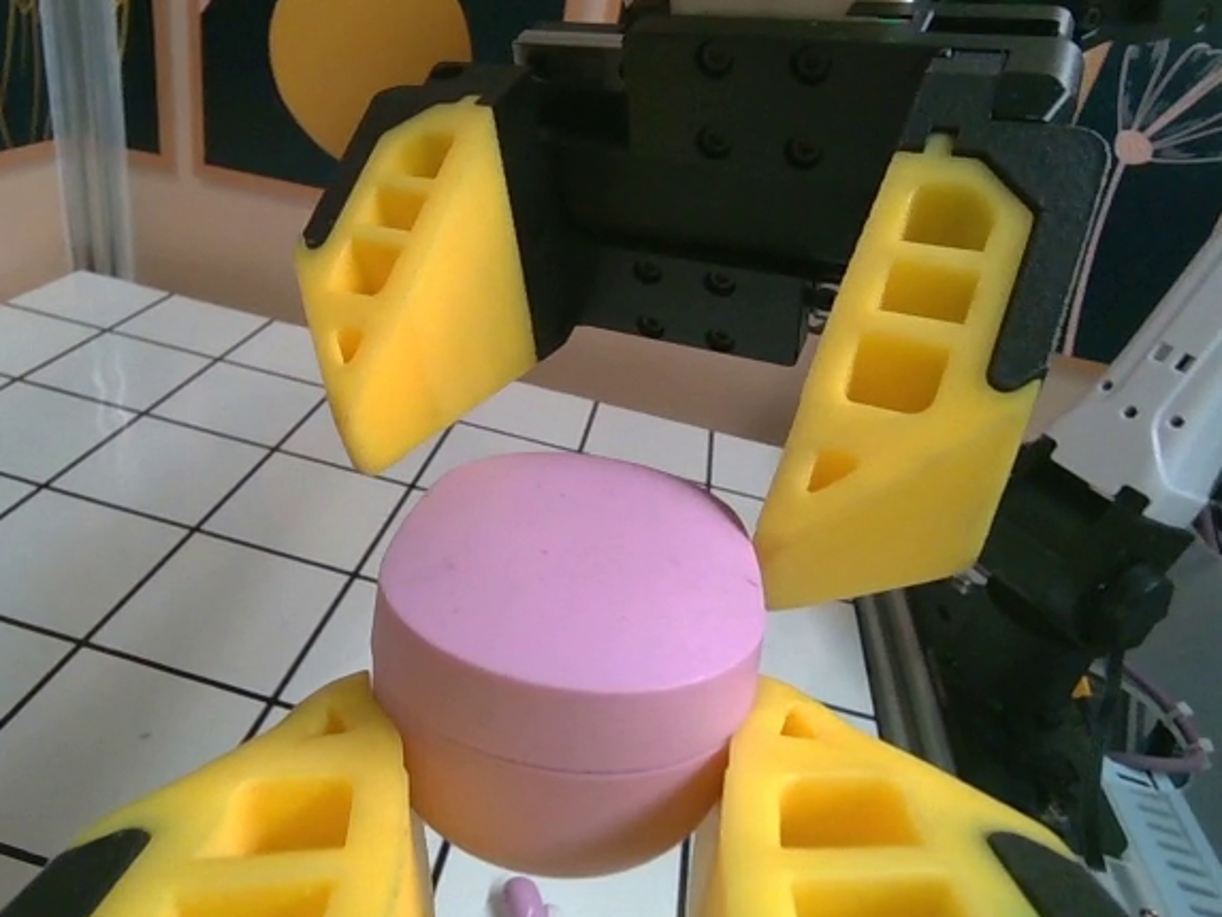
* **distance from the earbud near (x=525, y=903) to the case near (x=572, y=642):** 30 cm
